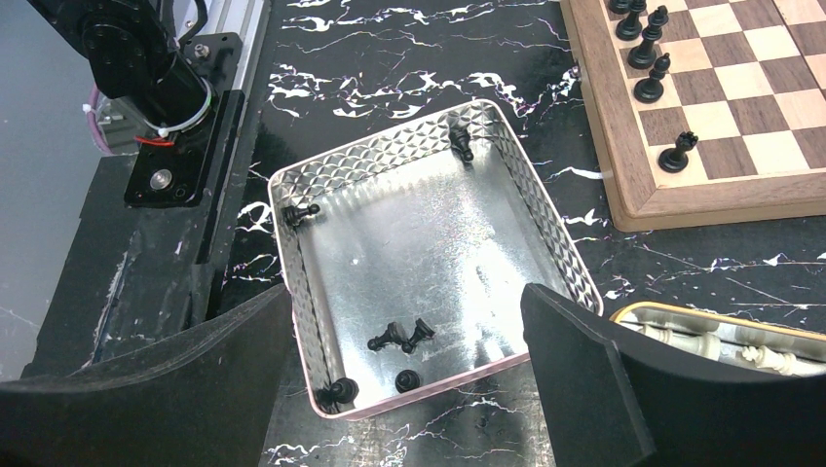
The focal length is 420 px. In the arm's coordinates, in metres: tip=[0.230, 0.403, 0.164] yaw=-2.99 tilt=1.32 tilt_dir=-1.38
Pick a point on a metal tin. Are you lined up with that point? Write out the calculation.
Metal tin: pixel (429, 240)
Going straight down, the gripper lands at: (435, 359)
Error right in the picture: about -0.002 m
Error up in the picture: about 0.084 m
Picture right, in the arm's axes = (cos(yaw), sin(yaw)) = (cos(-2.99), sin(-2.99)) = (-0.989, -0.151)
Picture up, in the arm's axes = (-sin(yaw), cos(yaw)) = (0.151, -0.989)
Move = error right * picture right + error up * picture up = -0.002 * (-0.989, -0.151) + 0.084 * (0.151, -0.989) = (0.015, -0.083) m
New position = tip + move = (0.230, 0.403) + (0.015, -0.083) = (0.245, 0.320) m
Length of the move = sqrt(0.015^2 + (-0.083)^2) = 0.084 m
Lined up (within 0.02 m)? 0.084 >= 0.02, so no
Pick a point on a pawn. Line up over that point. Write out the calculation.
Pawn: pixel (649, 87)
Going straight down, the gripper lands at: (435, 359)
Error right in the picture: about 0.161 m
Error up in the picture: about 0.177 m
Picture right, in the arm's axes = (cos(yaw), sin(yaw)) = (cos(-2.99), sin(-2.99)) = (-0.989, -0.151)
Picture up, in the arm's axes = (-sin(yaw), cos(yaw)) = (0.151, -0.989)
Move = error right * picture right + error up * picture up = 0.161 * (-0.989, -0.151) + 0.177 * (0.151, -0.989) = (-0.133, -0.199) m
New position = tip + move = (0.230, 0.403) + (-0.133, -0.199) = (0.097, 0.204) m
Length of the move = sqrt((-0.133)^2 + (-0.199)^2) = 0.239 m
Lined up already (within 0.02 m)? 0.239 >= 0.02, so no
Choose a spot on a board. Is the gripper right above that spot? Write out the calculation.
Board: pixel (744, 83)
Going straight down, the gripper lands at: (435, 359)
Error right in the picture: about 0.228 m
Error up in the picture: about 0.179 m
Picture right, in the arm's axes = (cos(yaw), sin(yaw)) = (cos(-2.99), sin(-2.99)) = (-0.989, -0.151)
Picture up, in the arm's axes = (-sin(yaw), cos(yaw)) = (0.151, -0.989)
Move = error right * picture right + error up * picture up = 0.228 * (-0.989, -0.151) + 0.179 * (0.151, -0.989) = (-0.198, -0.211) m
New position = tip + move = (0.230, 0.403) + (-0.198, -0.211) = (0.032, 0.192) m
Length of the move = sqrt((-0.198)^2 + (-0.211)^2) = 0.289 m
Lined up (within 0.02 m)? 0.289 >= 0.02, so no
